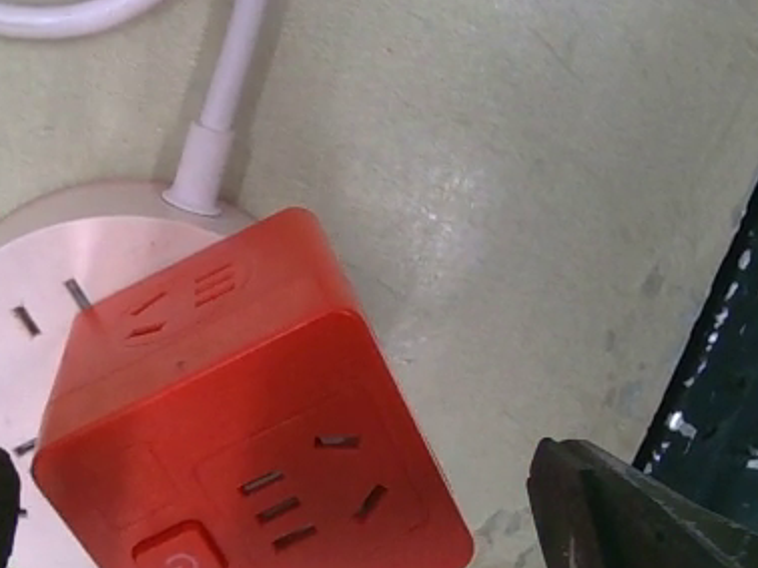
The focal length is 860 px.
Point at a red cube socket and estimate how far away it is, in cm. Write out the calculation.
Position in the image: (237, 474)
Edge pixels: (76, 536), (394, 379)
Apparent span = √((394 - 76)² + (536 - 379)²) = 355 px
Real span ≈ 5.8 cm
Distance from the camera = focal length · real span / apparent span = 860 · 5.8 / 355 = 14.1 cm
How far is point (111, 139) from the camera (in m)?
0.20
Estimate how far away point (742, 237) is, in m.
0.24
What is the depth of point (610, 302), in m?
0.24
